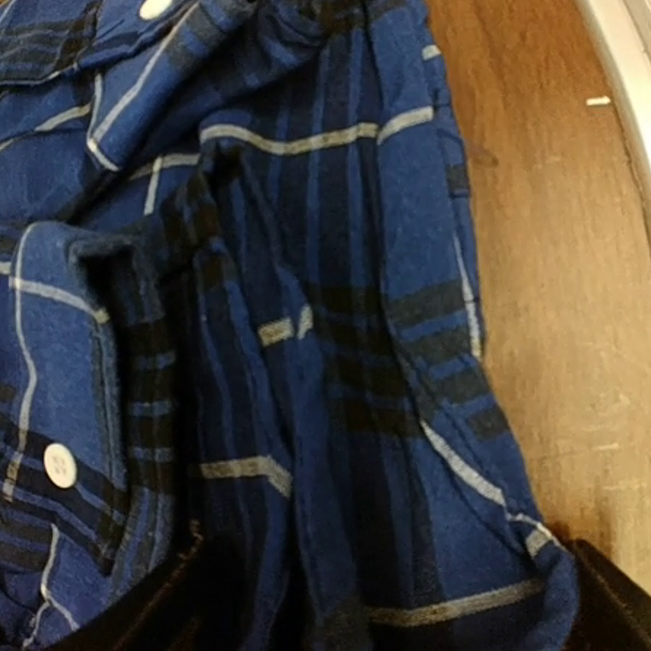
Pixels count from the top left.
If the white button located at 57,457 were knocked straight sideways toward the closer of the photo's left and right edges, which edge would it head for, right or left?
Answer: Left
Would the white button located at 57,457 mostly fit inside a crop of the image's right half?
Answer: No
